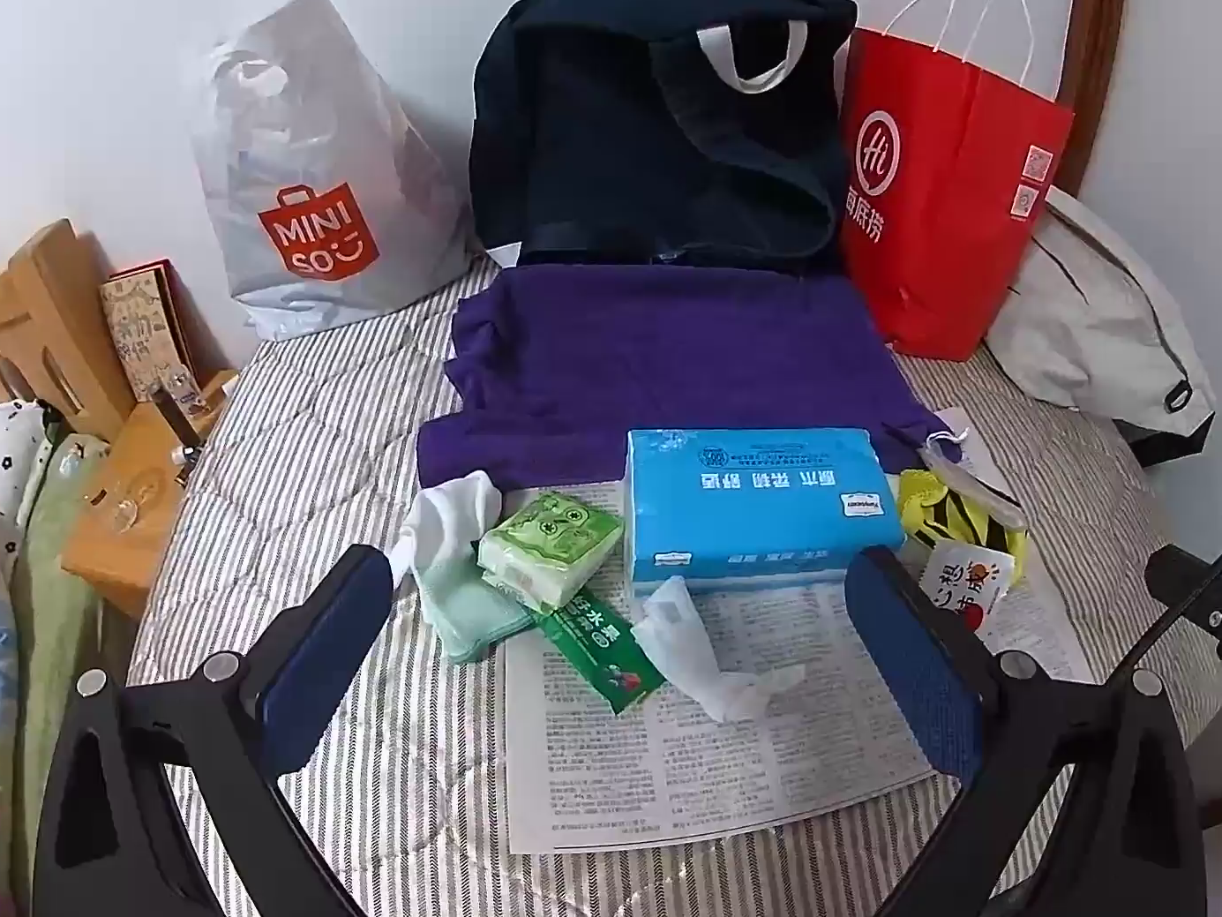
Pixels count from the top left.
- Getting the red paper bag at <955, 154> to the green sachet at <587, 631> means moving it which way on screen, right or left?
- Left.
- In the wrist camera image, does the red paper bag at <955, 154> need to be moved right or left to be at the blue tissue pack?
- Left.
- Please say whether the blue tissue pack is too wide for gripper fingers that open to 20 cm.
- Nope.
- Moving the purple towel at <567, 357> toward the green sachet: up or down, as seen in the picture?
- Down.
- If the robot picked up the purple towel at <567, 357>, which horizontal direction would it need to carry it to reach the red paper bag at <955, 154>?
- Right.
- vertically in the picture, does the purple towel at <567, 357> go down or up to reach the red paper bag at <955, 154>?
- Up.
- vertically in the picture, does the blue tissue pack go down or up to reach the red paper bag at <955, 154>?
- Up.
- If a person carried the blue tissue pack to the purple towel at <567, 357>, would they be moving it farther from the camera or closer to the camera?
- Farther.
